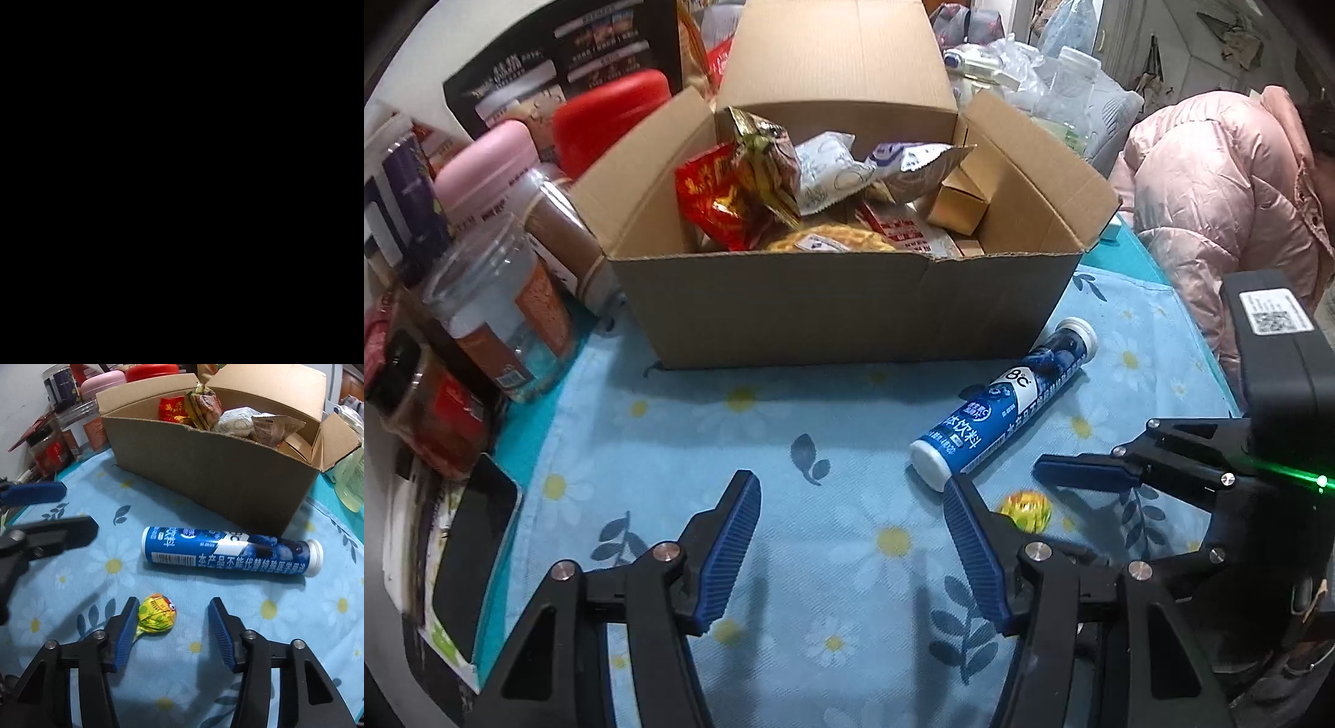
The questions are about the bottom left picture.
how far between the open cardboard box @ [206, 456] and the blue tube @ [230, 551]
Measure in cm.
Approximately 7.2 cm.

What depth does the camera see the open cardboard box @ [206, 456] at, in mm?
Approximately 115 mm.

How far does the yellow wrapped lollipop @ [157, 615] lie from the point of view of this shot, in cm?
Approximately 10.4 cm.

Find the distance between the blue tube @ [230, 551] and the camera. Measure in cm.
Approximately 11.5 cm.

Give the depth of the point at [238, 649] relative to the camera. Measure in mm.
Approximately 67 mm.

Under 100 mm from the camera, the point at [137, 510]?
No.

